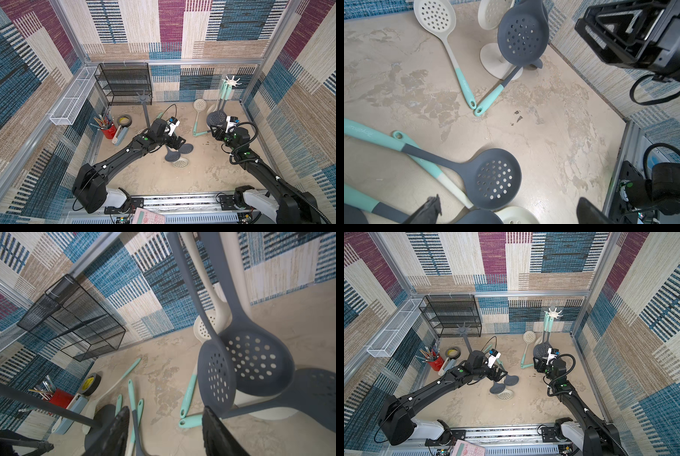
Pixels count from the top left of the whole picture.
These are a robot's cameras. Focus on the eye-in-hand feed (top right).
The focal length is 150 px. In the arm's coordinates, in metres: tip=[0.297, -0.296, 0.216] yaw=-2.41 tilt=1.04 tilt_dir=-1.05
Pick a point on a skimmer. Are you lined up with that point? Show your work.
Skimmer: at (494, 177)
Spot straight below the gripper: (470, 209)
Offset right in the picture ≈ 0.036 m
Offset up in the picture ≈ 0.049 m
Picture right, in the arm's axes = (cos(yaw), sin(yaw)) = (cos(-2.41), sin(-2.41)) = (-0.744, -0.668)
Picture up, in the arm's axes = (-sin(yaw), cos(yaw)) = (0.668, -0.744)
Move = offset right · picture right + offset up · picture up = 0.036 · (-0.744, -0.668) + 0.049 · (0.668, -0.744) = (0.006, -0.061) m
New position = tip + move = (0.297, -0.296) + (0.006, -0.061) = (0.303, -0.357) m
Length of the move = √(0.006² + (-0.061)²) = 0.061 m
Lined up (within 0.02 m)? 0.061 ≥ 0.02, so no
